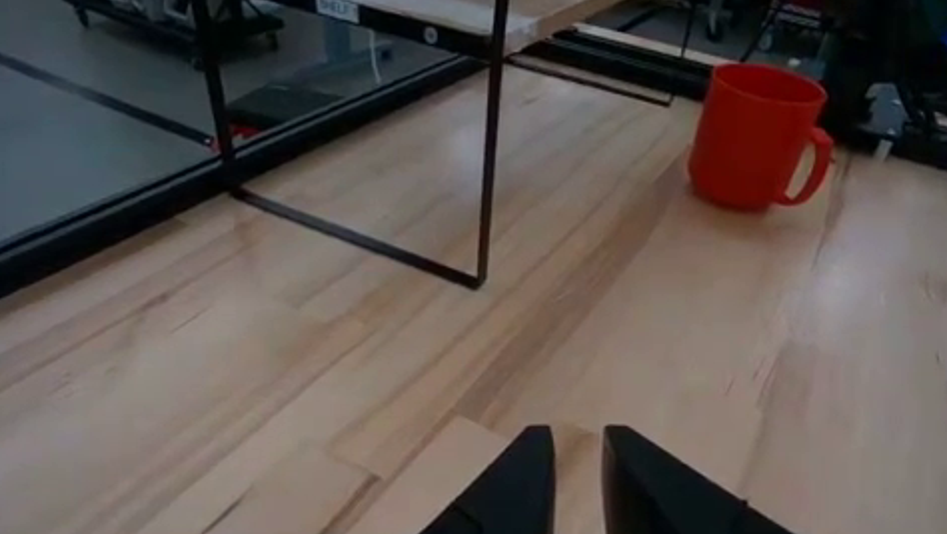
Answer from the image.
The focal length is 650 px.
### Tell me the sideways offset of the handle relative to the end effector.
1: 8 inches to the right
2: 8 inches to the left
1

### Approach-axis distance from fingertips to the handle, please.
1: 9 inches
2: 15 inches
2

